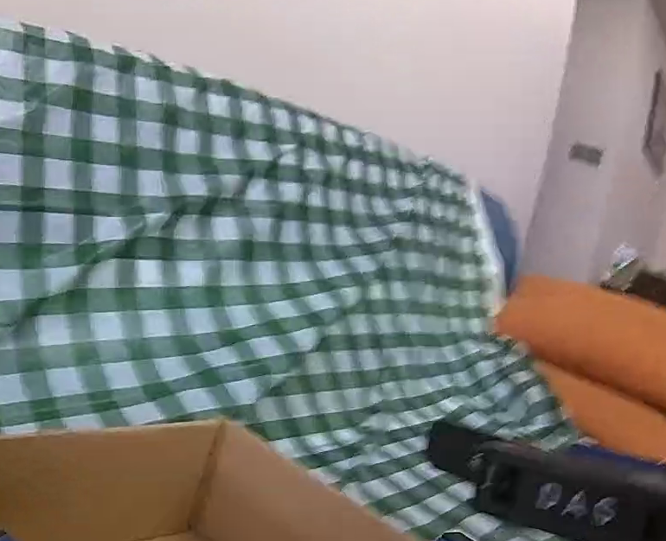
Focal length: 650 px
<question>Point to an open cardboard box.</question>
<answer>(306, 524)</answer>
